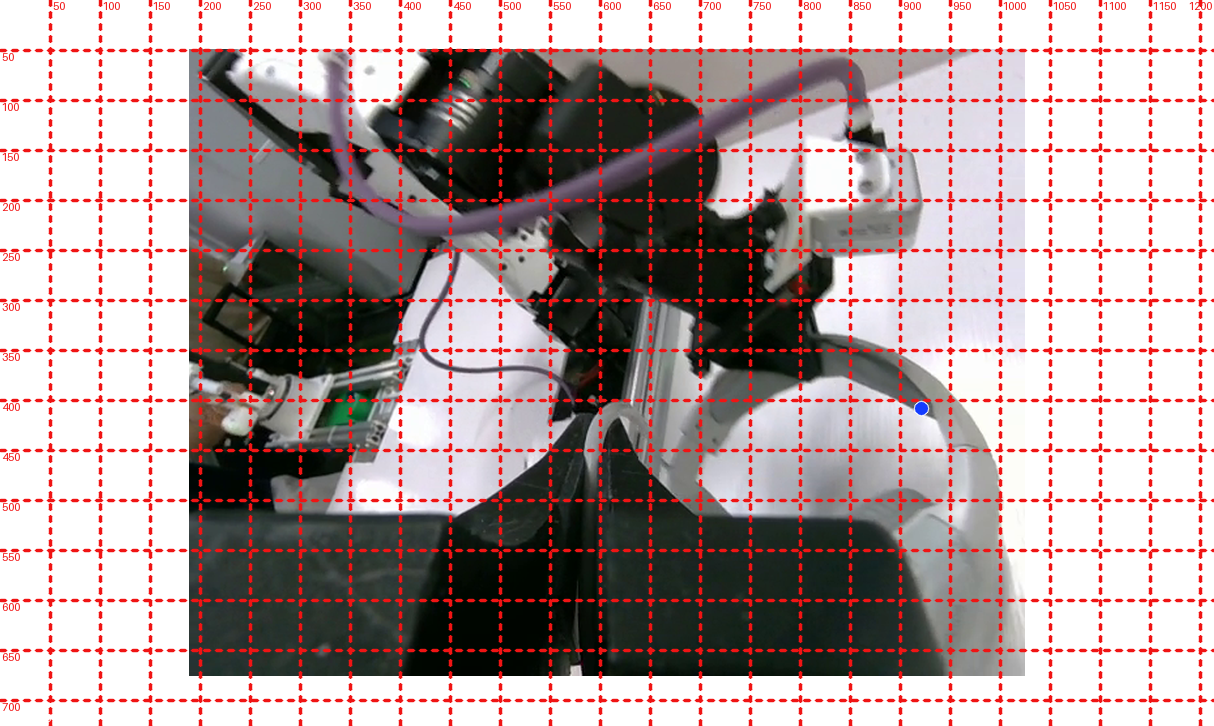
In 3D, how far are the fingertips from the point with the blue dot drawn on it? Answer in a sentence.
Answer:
The separation between the fingertips and the point with the blue dot drawn on it measures 207 millimetres.
